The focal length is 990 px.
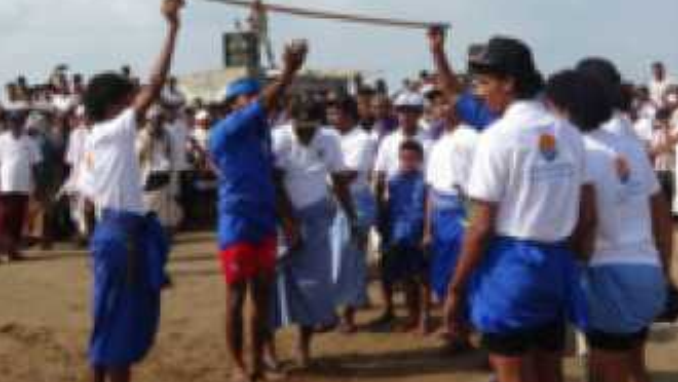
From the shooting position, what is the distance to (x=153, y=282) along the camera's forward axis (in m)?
5.48

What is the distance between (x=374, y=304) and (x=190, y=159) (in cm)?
788

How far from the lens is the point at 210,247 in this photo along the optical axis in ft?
45.3

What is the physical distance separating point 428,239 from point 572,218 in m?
3.32

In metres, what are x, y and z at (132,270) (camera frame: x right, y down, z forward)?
(-1.13, 0.43, 5.40)

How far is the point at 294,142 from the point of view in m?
7.15

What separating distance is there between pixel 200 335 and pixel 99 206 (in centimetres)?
308

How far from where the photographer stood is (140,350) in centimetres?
544

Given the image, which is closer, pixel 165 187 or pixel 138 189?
pixel 138 189

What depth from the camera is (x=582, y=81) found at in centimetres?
459

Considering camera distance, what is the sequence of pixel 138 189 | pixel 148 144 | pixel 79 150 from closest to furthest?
1. pixel 138 189
2. pixel 148 144
3. pixel 79 150

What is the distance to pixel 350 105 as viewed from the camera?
8.50 metres

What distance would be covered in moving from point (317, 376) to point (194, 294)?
348 centimetres

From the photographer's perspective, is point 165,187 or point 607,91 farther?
point 165,187

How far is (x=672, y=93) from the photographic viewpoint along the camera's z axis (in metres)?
16.9

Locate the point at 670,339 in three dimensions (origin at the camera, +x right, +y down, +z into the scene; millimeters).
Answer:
(2563, 1150, 7859)

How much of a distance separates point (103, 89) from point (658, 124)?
1241 centimetres

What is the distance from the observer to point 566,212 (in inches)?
164

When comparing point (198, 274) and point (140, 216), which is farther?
point (198, 274)

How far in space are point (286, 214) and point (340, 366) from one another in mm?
1206

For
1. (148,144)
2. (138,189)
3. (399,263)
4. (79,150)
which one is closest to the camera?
(138,189)

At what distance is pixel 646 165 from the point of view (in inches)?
181

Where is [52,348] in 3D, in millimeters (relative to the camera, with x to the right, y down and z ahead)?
(-2291, 1256, 7876)
